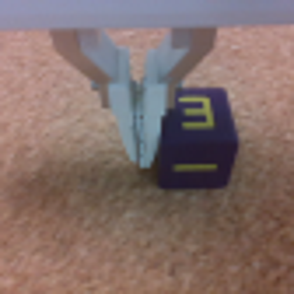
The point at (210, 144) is 2.6 cm above the work surface.
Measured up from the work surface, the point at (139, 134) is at 2.6 cm.
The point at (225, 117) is 2.8 cm above the work surface.
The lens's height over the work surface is 15.2 cm.
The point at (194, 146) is 2.4 cm above the work surface.
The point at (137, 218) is 0.0 cm above the work surface.
